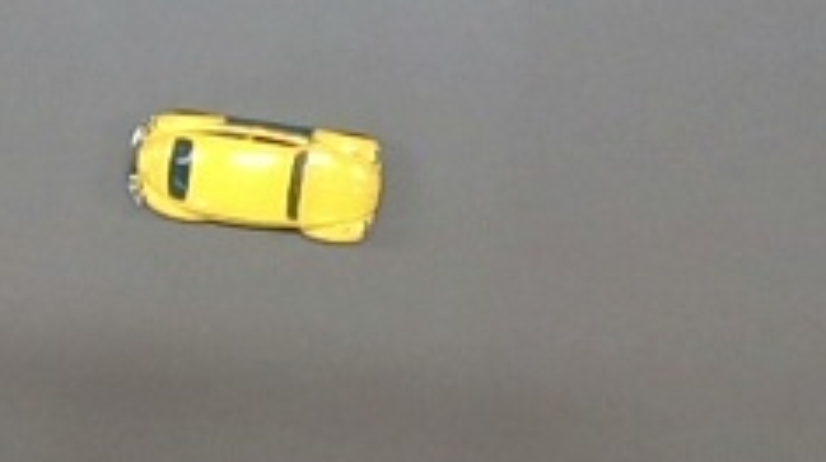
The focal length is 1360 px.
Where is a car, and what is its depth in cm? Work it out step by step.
Location: (257, 173)
Edges: (135, 160), (384, 194)
Size in pixels = √((384 - 135)² + (194 - 160)²) = 251 px
Physical size ≈ 10.9 cm
Depth = focal length × physical size / size in pixels = 1360 × 10.9 / 251 = 59.1 cm
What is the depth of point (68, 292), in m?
0.611
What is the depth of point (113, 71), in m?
0.596
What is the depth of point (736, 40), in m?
0.598
